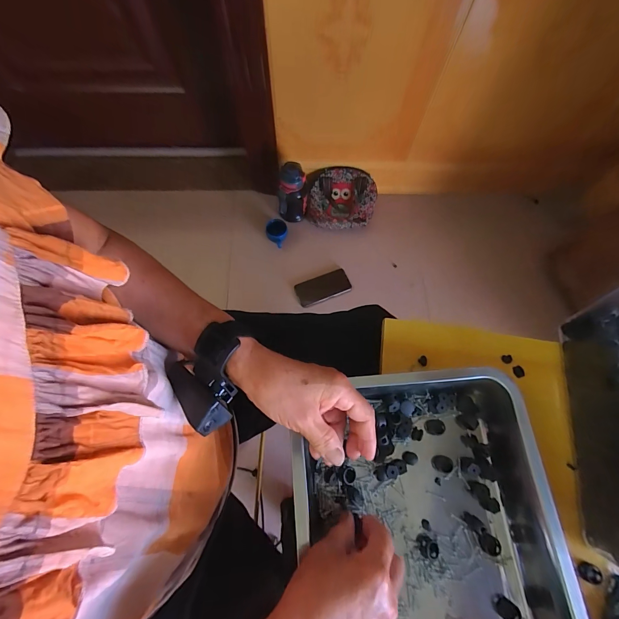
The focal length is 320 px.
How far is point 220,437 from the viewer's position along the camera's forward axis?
34.9 centimetres

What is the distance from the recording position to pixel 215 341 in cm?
26.7

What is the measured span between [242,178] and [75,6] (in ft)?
1.857

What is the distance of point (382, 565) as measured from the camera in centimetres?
24.4

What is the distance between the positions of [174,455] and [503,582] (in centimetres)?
34.5

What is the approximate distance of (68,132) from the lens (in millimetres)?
1035

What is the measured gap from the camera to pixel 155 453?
0.268 metres

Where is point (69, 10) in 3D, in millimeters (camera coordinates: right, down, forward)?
(-573, -714, 760)

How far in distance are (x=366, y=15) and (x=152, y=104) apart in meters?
0.683

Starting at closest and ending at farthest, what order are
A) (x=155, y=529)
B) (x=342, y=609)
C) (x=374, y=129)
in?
1. (x=342, y=609)
2. (x=155, y=529)
3. (x=374, y=129)

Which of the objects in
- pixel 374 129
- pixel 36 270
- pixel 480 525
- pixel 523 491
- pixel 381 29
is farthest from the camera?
pixel 374 129

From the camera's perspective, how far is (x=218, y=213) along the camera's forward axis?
1.042m

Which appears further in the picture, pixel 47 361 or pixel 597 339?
pixel 597 339

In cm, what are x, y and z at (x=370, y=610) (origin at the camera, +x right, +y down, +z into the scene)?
(4.4, 21.8, 23.1)

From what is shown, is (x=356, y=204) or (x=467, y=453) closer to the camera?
(x=467, y=453)

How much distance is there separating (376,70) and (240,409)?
79.4 cm

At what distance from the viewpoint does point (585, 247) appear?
912 mm

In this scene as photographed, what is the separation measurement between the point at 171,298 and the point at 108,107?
1.022 meters

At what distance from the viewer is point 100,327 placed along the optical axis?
21.3 centimetres

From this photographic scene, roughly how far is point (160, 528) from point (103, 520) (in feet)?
0.152

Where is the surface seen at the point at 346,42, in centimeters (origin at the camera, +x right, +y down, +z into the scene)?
(7.8, -55.7, 66.5)

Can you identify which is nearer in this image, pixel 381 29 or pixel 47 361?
pixel 47 361

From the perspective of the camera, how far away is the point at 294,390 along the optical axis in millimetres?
254
